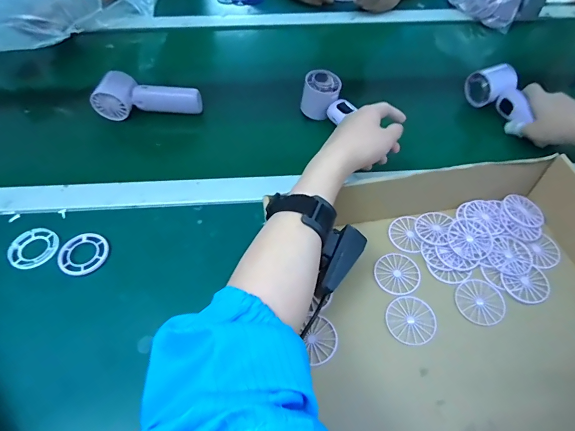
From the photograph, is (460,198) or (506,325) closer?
(506,325)

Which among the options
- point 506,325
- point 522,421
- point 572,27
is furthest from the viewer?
point 572,27

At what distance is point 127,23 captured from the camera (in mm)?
739

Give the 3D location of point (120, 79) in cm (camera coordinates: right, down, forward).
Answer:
(-25.2, -20.7, 57.7)

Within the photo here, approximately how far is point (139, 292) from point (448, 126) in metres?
0.512

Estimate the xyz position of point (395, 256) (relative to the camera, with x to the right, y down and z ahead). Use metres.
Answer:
(0.125, 0.047, 0.420)

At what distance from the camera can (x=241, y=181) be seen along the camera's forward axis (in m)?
0.510

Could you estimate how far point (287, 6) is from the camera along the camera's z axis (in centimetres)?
83.2

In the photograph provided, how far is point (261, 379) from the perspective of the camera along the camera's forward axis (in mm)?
218

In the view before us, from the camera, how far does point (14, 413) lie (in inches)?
13.61

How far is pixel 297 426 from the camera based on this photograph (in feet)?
0.630

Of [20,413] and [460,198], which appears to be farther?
[460,198]

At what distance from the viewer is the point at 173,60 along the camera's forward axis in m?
0.899

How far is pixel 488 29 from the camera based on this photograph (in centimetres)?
72.9

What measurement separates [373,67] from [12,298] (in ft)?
3.155

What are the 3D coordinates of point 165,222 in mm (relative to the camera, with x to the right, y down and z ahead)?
(-152, 9, 476)

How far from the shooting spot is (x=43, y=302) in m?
0.413

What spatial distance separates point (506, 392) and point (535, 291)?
4.57 inches

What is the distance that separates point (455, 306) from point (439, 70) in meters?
0.788

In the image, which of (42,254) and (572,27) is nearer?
(42,254)

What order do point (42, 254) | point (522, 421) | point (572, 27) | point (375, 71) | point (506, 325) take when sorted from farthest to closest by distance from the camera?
point (375, 71) > point (572, 27) > point (42, 254) > point (506, 325) > point (522, 421)

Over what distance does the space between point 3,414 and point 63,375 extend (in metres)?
0.049

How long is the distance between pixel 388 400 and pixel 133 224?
1.154 feet
